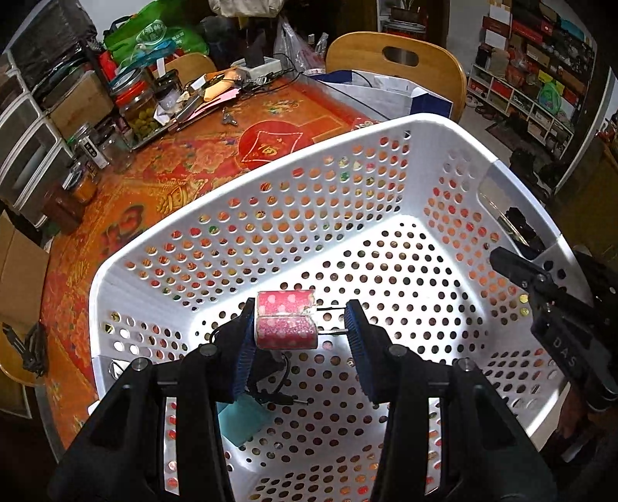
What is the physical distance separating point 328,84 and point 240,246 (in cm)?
46.3

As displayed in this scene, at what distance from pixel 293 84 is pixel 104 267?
1.778ft

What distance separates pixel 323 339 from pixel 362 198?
0.421 feet

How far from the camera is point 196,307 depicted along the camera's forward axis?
0.726 feet

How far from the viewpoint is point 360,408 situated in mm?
160

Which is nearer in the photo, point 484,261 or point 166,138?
point 484,261

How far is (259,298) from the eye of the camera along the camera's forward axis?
0.358 feet

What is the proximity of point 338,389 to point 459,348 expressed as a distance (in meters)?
0.118

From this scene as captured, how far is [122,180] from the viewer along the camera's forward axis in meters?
0.407

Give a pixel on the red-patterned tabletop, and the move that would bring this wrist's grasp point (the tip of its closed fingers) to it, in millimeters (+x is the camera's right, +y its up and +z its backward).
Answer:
[162,162], offset (-280, 195, -268)

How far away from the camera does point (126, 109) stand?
0.376 meters

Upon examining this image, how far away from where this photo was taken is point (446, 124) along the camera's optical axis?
14.3cm

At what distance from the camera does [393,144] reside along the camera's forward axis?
168 mm

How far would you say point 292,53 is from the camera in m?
0.611

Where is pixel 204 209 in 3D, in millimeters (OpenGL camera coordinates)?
(-62, 21, -141)

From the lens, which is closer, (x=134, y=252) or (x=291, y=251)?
(x=134, y=252)

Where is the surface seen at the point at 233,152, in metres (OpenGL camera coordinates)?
(-0.115, 0.151, -0.366)

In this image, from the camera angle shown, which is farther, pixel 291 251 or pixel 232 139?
pixel 232 139
